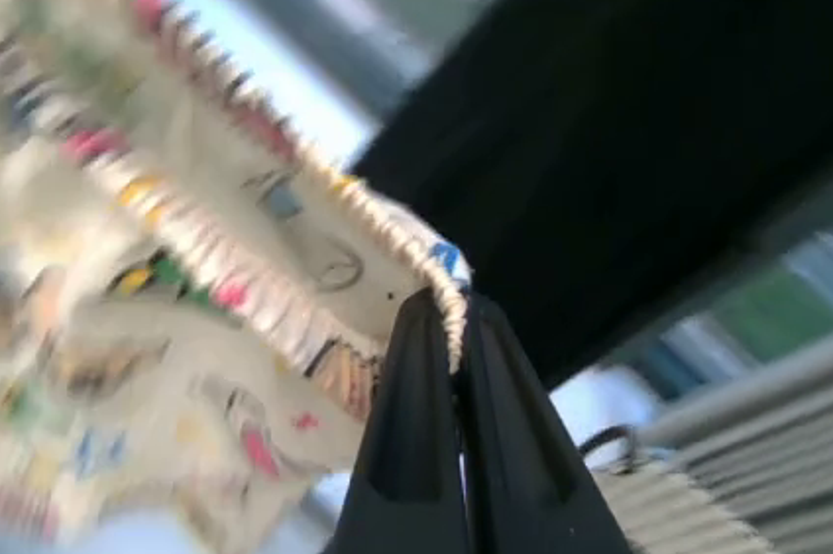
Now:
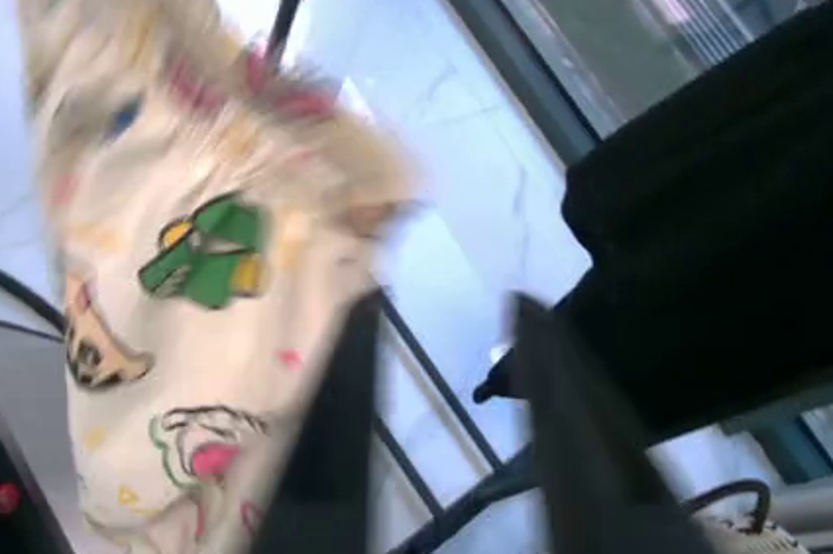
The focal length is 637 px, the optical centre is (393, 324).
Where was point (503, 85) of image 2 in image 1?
[314, 71]
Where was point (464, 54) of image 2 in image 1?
[267, 46]
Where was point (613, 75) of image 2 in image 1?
[420, 44]
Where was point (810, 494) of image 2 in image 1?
[681, 407]
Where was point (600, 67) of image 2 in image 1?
[405, 38]
